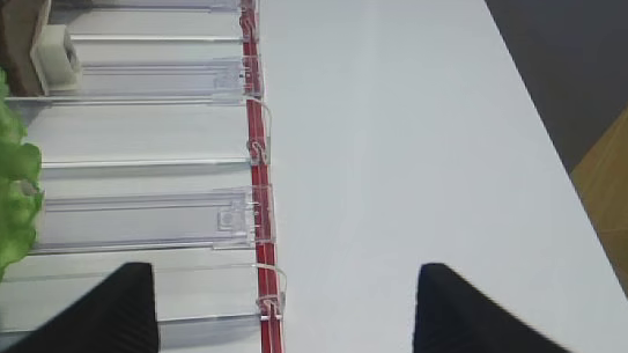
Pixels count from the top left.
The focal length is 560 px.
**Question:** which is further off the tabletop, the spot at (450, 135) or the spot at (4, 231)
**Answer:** the spot at (4, 231)

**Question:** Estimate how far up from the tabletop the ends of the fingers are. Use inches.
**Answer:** approximately 6.7 inches

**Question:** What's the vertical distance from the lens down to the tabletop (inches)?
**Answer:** approximately 11.2 inches

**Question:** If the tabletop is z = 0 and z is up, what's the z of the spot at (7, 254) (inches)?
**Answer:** approximately 2.6 inches

